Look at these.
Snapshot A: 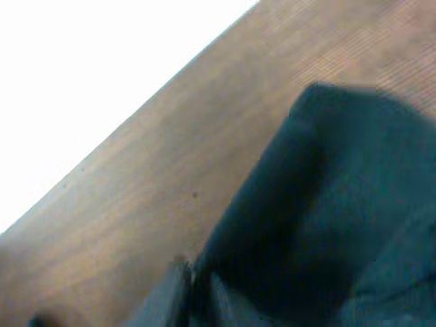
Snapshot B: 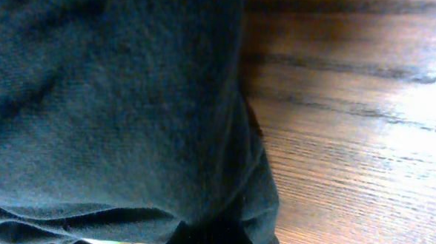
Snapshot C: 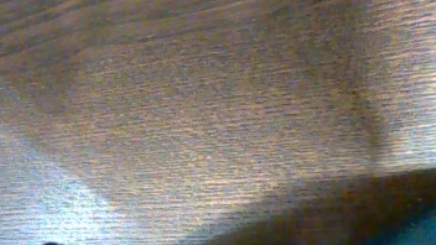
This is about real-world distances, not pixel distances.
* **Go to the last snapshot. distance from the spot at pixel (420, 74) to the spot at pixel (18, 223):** 17.2 centimetres
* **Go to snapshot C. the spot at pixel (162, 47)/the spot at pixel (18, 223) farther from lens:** The spot at pixel (18, 223)
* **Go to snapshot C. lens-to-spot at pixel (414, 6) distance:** 10.3 centimetres
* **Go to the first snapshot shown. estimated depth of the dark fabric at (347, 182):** 17.1 centimetres
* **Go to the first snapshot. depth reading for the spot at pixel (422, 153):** 15.1 centimetres
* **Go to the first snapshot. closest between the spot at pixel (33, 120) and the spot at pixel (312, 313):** The spot at pixel (312, 313)
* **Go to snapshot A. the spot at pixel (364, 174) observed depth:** 16.6 centimetres
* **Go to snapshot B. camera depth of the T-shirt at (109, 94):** 6.4 centimetres
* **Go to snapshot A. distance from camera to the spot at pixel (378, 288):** 15.3 centimetres
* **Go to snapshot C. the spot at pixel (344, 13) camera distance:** 11.1 centimetres
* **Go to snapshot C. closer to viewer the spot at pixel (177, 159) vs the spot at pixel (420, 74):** The spot at pixel (420, 74)
